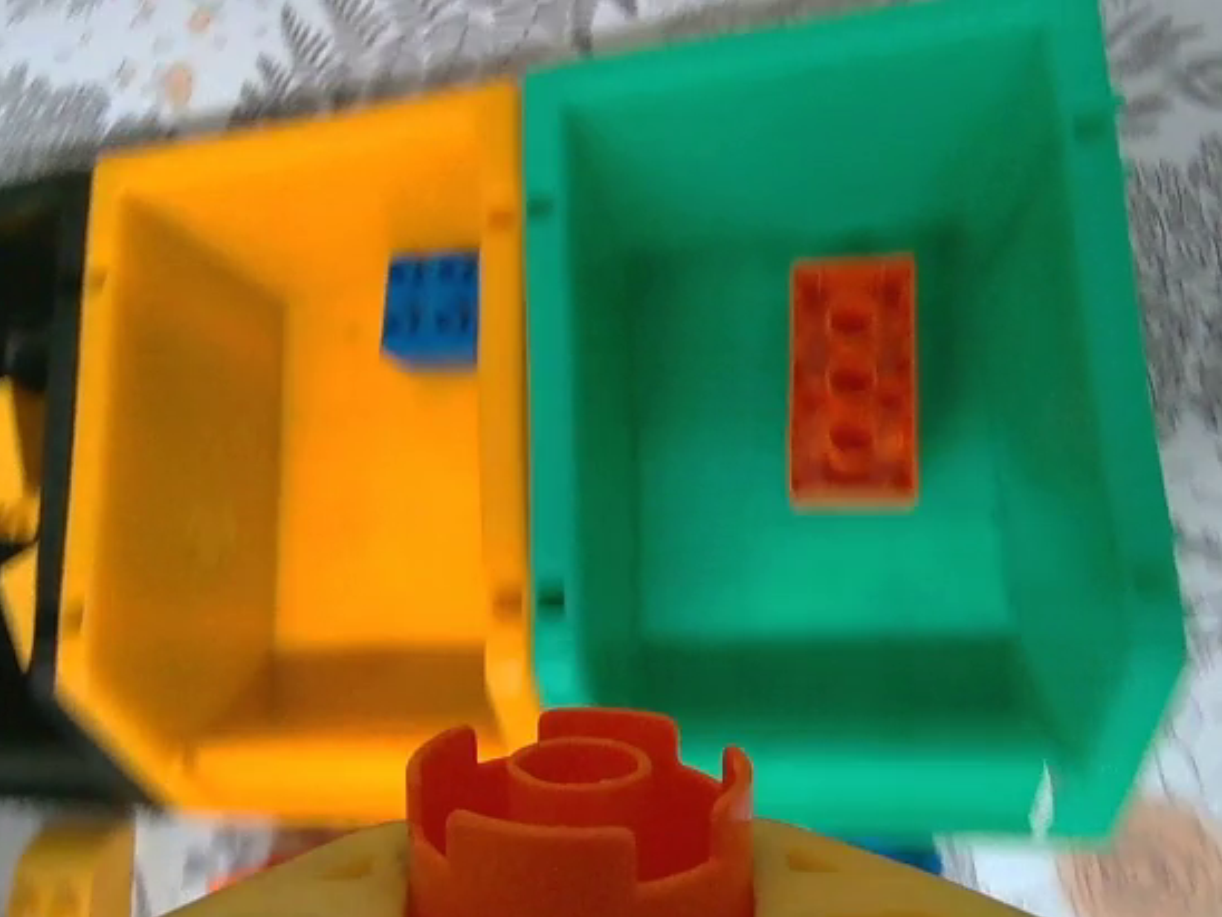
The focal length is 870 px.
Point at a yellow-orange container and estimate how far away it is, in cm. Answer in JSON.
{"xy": [297, 599], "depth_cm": 28.2}
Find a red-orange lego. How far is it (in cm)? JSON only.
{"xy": [852, 304], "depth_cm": 23.0}
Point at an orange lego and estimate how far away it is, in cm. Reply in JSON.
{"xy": [70, 902], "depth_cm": 27.5}
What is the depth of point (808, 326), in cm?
23.3
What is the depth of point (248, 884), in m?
0.076
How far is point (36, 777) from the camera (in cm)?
25.9
